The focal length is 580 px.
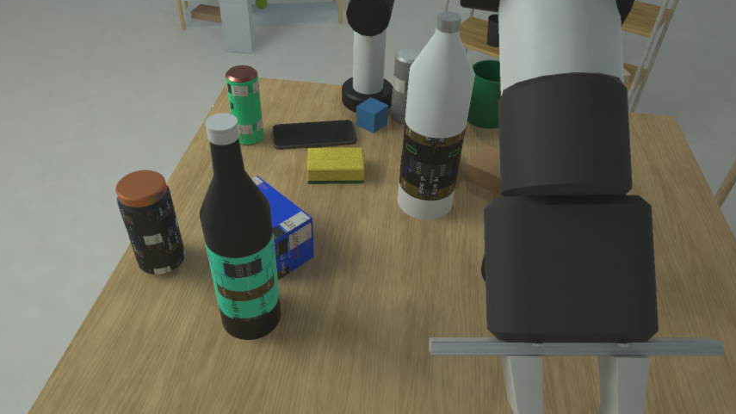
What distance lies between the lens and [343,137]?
3.449ft

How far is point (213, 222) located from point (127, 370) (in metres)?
0.23

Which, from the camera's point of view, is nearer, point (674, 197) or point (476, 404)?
point (476, 404)

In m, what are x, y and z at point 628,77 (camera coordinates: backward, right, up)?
(-2.103, 0.941, 0.466)

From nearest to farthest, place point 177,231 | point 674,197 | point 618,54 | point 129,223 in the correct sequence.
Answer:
point 618,54 < point 129,223 < point 177,231 < point 674,197

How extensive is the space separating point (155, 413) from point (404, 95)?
667mm

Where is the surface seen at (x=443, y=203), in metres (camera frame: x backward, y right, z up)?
(-0.895, 0.116, 0.005)

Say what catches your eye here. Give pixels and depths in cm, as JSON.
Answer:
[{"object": "can", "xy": [245, 102], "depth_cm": 97.4}, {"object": "bottle", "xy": [238, 237], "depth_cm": 61.2}, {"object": "cube", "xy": [372, 114], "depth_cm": 105.4}, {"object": "phone", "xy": [313, 134], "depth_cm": 105.4}]

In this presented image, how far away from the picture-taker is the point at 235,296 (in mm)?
675

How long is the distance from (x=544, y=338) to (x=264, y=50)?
8.729 ft

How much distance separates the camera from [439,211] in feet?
2.96

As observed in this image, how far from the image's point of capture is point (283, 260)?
79.0 cm

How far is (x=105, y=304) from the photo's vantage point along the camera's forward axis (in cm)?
76.5

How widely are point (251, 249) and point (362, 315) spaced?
20.5 centimetres

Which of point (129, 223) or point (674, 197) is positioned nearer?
point (129, 223)

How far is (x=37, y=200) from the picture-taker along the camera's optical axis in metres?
1.89

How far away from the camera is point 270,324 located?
2.403ft

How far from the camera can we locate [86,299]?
1603mm
